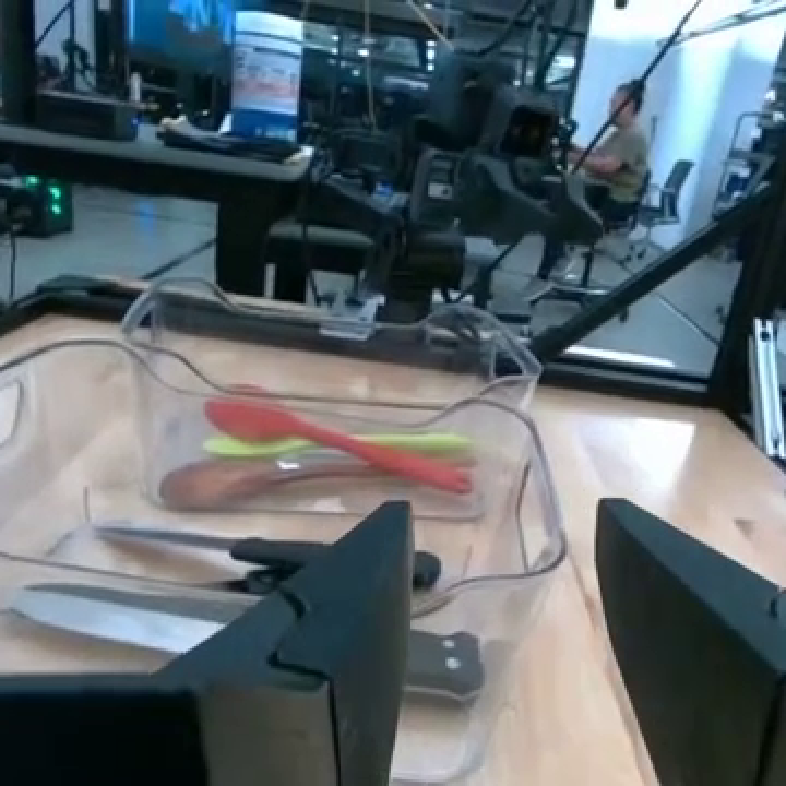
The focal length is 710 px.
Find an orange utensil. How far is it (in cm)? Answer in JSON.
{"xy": [256, 422], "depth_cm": 48.4}
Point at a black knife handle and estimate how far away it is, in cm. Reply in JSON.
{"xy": [444, 675], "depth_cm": 30.6}
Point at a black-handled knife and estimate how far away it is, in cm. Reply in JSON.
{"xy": [280, 555], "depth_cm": 35.6}
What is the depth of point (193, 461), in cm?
46.0
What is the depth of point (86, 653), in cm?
30.6
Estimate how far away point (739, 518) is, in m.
0.532
